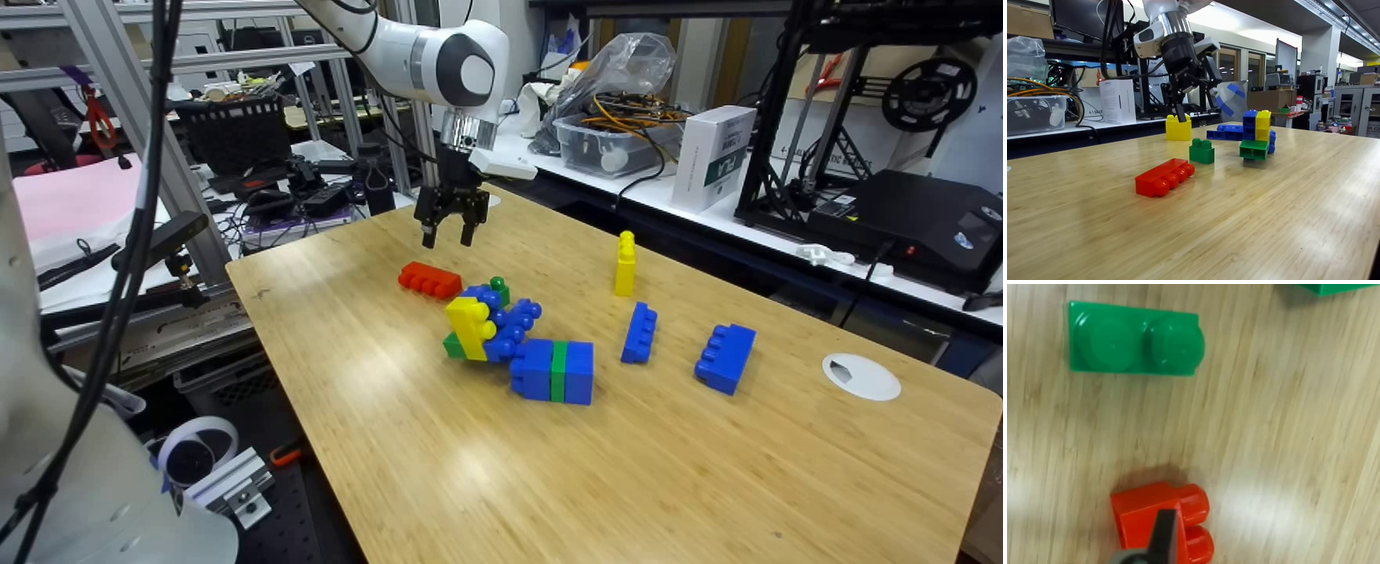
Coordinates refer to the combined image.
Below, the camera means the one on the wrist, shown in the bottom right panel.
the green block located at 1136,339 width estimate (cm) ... 3.0
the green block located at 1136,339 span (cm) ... 6.1
